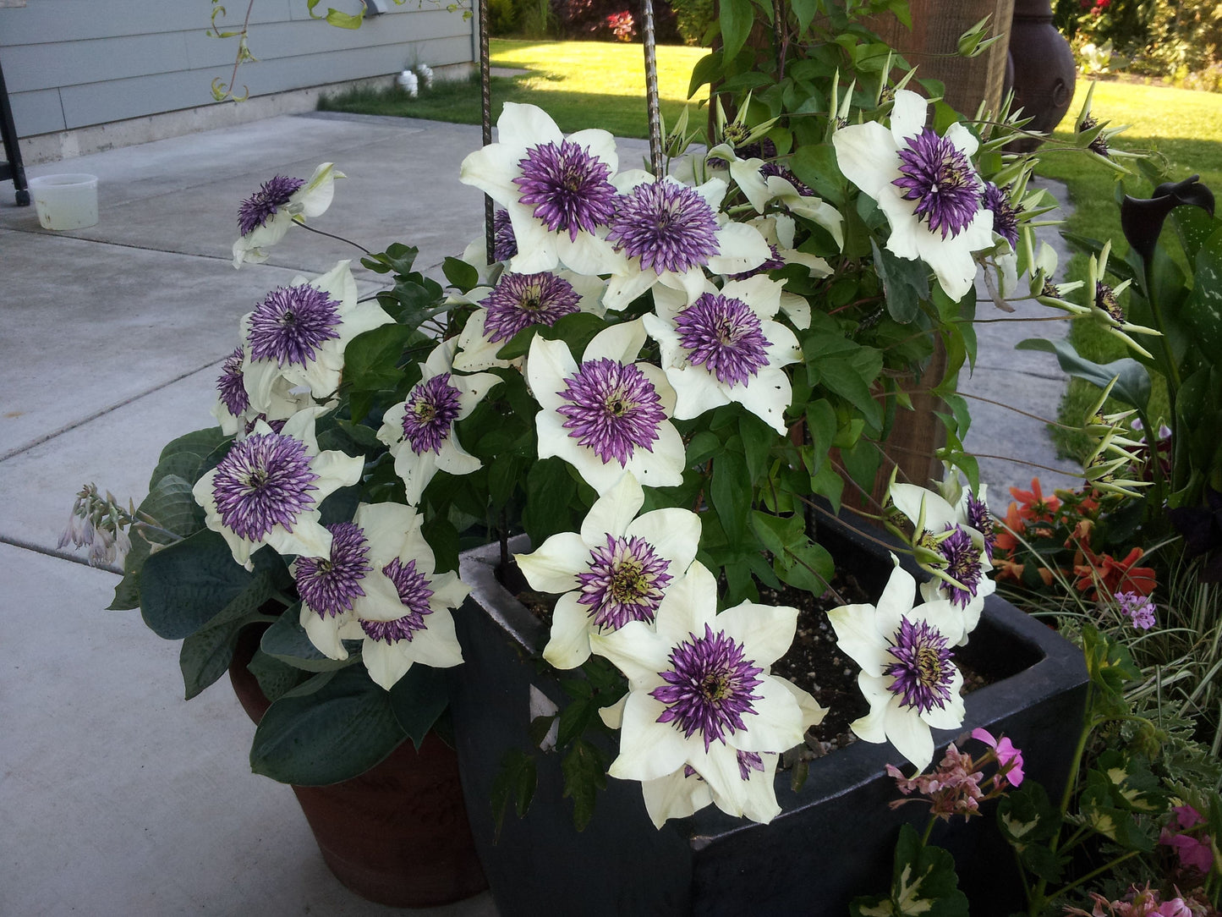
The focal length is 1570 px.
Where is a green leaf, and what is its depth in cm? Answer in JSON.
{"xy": [326, 733], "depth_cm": 102.3}
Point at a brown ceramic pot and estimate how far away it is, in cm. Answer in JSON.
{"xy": [386, 817], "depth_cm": 110.7}
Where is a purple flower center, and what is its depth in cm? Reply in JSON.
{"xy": [708, 687], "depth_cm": 72.6}
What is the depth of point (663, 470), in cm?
76.0
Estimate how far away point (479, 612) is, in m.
0.941
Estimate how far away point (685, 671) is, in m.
0.728
